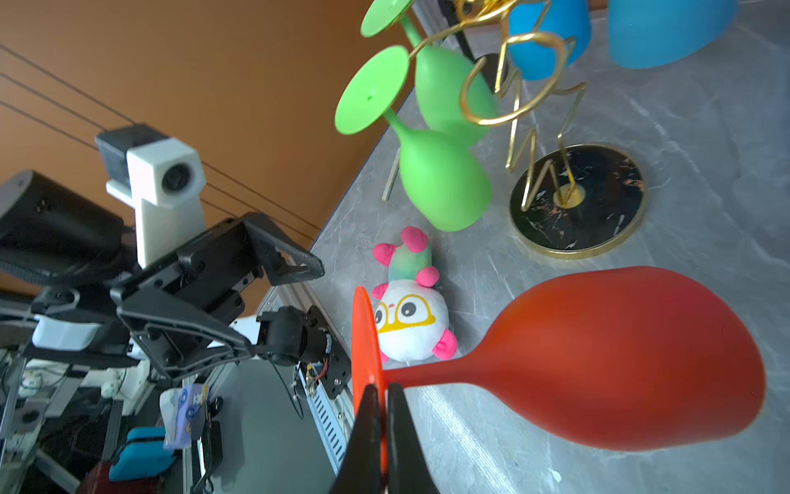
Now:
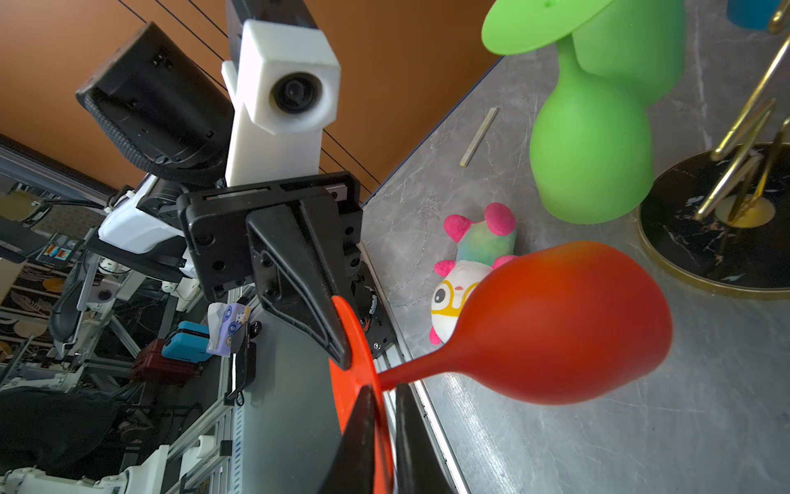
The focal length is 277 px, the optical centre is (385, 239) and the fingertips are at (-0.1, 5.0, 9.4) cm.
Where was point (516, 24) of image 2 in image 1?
[353, 113]
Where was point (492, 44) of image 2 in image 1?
[341, 127]
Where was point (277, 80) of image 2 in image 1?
[164, 174]
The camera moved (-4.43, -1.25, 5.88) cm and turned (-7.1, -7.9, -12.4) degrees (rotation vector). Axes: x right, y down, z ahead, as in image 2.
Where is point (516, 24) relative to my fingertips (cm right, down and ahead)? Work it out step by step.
Match in image 1: (353, 113)
Lens distortion: small
Corrected for the turn = (353, 113) rotated by (7.1, 7.9, 12.4) degrees = (424, 69)
Shift in x = 424 - 516 = -92 px
Pixels from centre = 424 - 385 = 39 px
Depth = (focal length · move right - pixels from centre · move ahead) / shift = (277 · (-4.43) - 39 · 5.88) / (-92) = (-1227.11 - 229.32) / (-92) = -1456.43 / (-92) = 15.8 cm
Right of the camera ≈ 7.5 cm
Down from the camera ≈ -11.5 cm
Offset = (right, down, depth) - fingertips = (7.5, -11.5, 15.8) - (-0.1, 5.0, 9.4) = (7.6, -16.5, 6.4) cm
Between the fingers? no
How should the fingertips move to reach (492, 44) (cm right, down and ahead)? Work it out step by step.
Match in image 1: (341, 127)
Lens distortion: small
Corrected for the turn = (341, 127) rotated by (7.1, 7.9, 12.4) degrees = (408, 83)
Shift in x = 408 - 492 = -84 px
Pixels from centre = 408 - 385 = 23 px
Depth = (focal length · move right - pixels from centre · move ahead) / shift = (277 · (-4.43) - 23 · 5.88) / (-84) = (-1227.11 - 135.24) / (-84) = -1362.35 / (-84) = 16.2 cm
Right of the camera ≈ 6.3 cm
Down from the camera ≈ -10.7 cm
Offset = (right, down, depth) - fingertips = (6.3, -10.7, 16.2) - (-0.1, 5.0, 9.4) = (6.4, -15.7, 6.8) cm
Between the fingers? no
